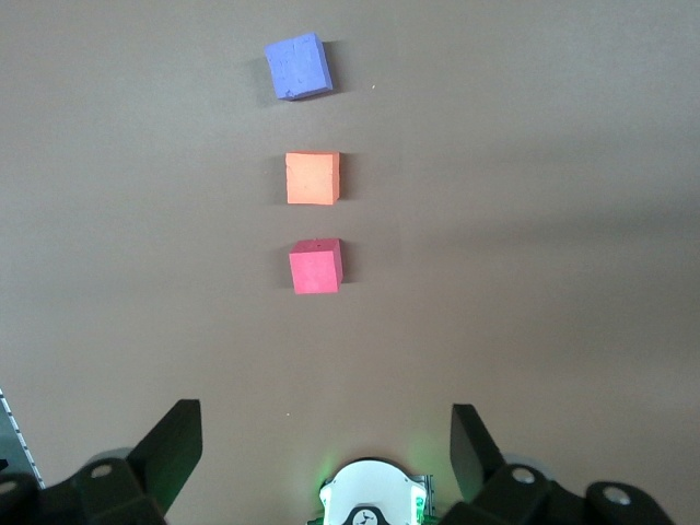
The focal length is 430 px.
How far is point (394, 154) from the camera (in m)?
0.56
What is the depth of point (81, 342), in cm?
71.1
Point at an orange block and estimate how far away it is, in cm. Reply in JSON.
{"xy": [313, 177], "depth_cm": 52.6}
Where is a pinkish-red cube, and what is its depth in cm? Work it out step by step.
Position in the image: (315, 267)
Edge pixels: (314, 239), (318, 294)
Size in pixels = sqrt((318 - 314)^2 + (294 - 239)^2) = 55 px
Real size: about 7.8 cm
Distance from the camera = focal length * real size / size in pixels = 430 * 7.8 / 55 = 61.0 cm
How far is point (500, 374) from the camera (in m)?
0.66
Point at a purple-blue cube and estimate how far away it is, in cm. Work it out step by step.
Position in the image: (298, 67)
Edge pixels: (271, 74), (326, 61)
Size in pixels = sqrt((326 - 271)^2 + (74 - 61)^2) = 57 px
Real size: about 6.6 cm
Distance from the camera = focal length * real size / size in pixels = 430 * 6.6 / 57 = 49.8 cm
